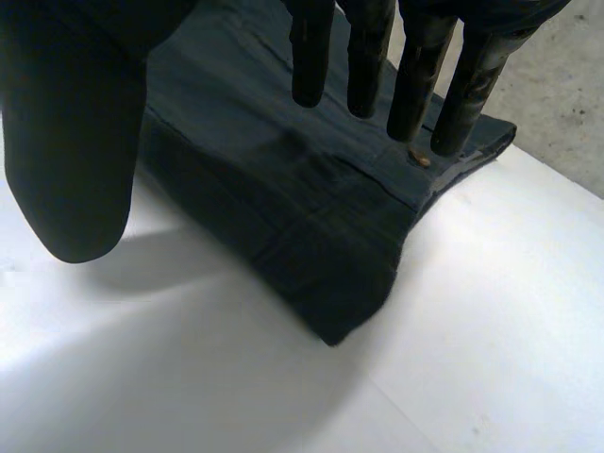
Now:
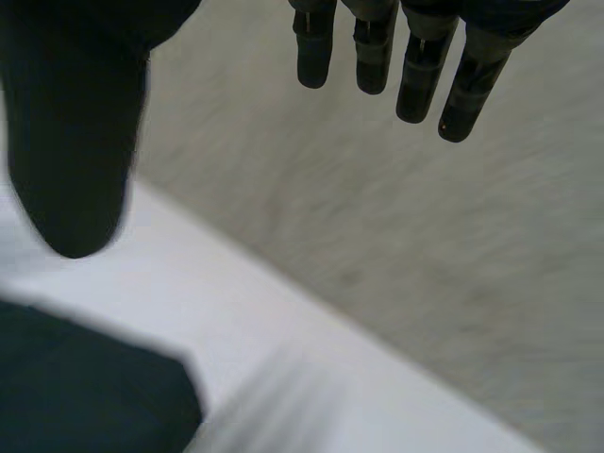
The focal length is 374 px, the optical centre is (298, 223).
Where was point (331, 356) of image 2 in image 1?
[557, 195]
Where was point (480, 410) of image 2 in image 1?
out of view
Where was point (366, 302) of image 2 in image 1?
[595, 149]
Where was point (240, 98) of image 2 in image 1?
out of view
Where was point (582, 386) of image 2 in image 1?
out of view
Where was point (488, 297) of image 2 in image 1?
out of view
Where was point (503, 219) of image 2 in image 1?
out of view
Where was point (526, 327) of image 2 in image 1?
out of view
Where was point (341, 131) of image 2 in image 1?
out of view
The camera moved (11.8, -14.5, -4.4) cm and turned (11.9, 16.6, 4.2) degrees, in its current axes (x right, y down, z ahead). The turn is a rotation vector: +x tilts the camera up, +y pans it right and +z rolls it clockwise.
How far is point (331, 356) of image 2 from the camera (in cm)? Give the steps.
Same point in image 1: (557, 195)
Lens distortion: small
Without the rotation = (557, 195) rotated by (-11.9, -16.6, -4.2) degrees = (421, 259)
Parallax in y = 259 − 356 = -97 px
Pixels from centre = 259 − 223 = 36 px
Depth = (focal length × move down − pixels from centre × move ahead) / parallax = (374 × (-14.5) − 36 × (-4.4)) / (-97) = (-5423 − (-158.4)) / (-97) = -5264.6 / (-97) = 54.3 cm
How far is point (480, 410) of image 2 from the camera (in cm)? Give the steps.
Same point in image 1: out of view, so can't triangulate
Estimated depth ≈ 59.0 cm
